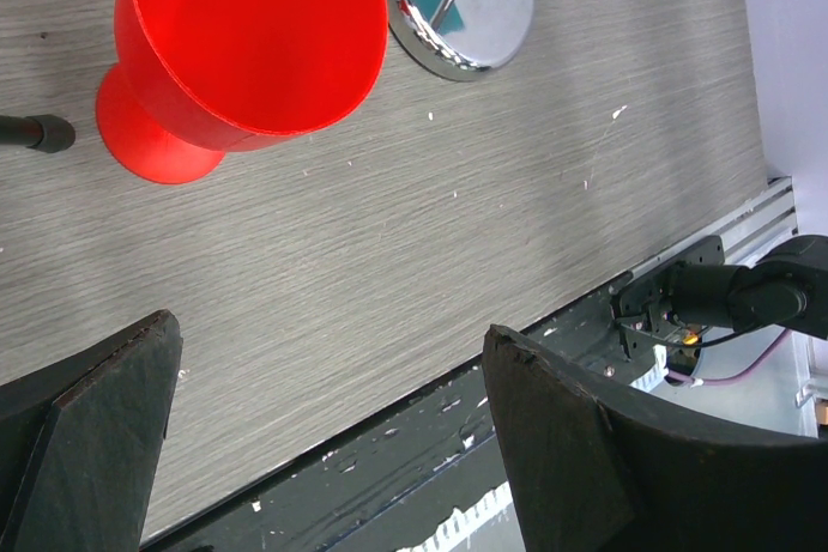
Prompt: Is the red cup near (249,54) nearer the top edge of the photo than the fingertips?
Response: yes

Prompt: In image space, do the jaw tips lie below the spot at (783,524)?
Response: no

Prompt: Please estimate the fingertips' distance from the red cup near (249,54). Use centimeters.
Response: ~13.4cm

